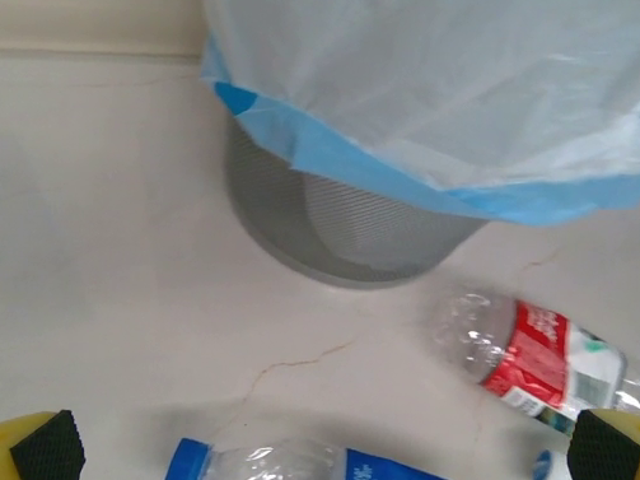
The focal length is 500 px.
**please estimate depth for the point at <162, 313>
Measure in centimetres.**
34.1 centimetres

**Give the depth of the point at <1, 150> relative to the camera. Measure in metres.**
0.376 metres

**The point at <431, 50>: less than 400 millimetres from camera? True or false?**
true

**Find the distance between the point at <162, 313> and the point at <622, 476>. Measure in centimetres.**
30.6 centimetres

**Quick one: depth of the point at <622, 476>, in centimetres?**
7.9 centimetres

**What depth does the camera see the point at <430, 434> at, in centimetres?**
34.3 centimetres

